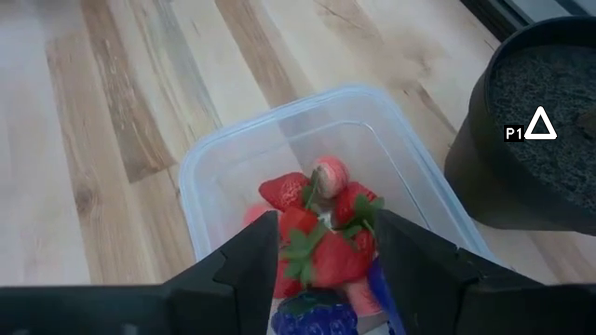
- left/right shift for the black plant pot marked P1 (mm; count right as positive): +120
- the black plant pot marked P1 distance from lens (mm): 163
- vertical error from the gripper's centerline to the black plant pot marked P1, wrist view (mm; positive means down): -23
